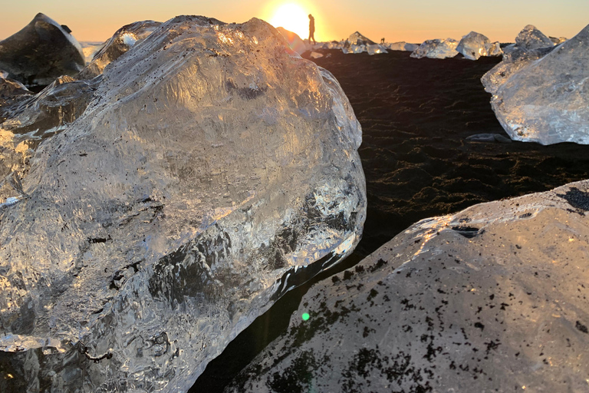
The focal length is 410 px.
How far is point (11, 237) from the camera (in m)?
0.916
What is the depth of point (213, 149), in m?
1.021
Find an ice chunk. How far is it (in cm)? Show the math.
Location: (118, 46)
Edges: (77, 78), (153, 21)
Span in pixels = √((153 - 77)² + (78 - 21)²) = 95 px
Real span ≈ 35.0 cm
Distance from the camera = focal length × real span / span in pixels = 410 × 35.0 / 95 = 151.1 cm
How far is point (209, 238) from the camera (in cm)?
100.8
